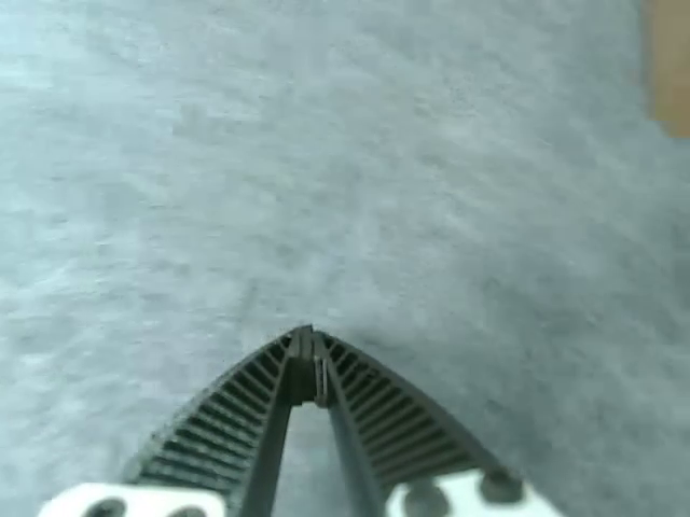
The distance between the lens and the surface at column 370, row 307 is 0.172 meters.
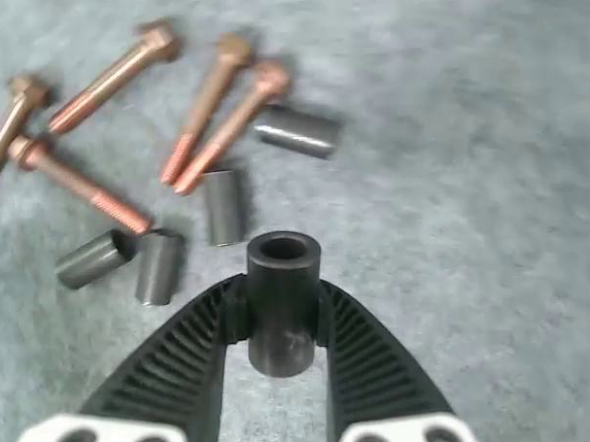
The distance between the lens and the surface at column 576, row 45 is 0.185 meters.
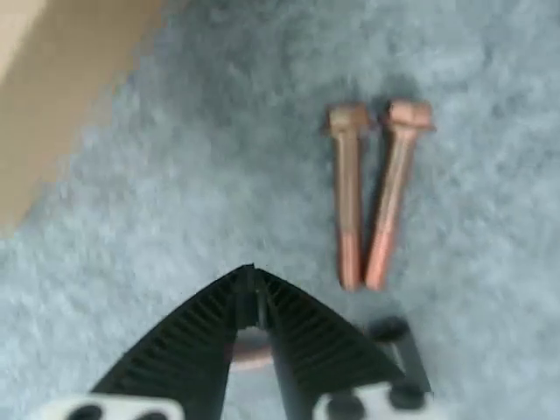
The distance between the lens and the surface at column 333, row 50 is 0.146 meters.
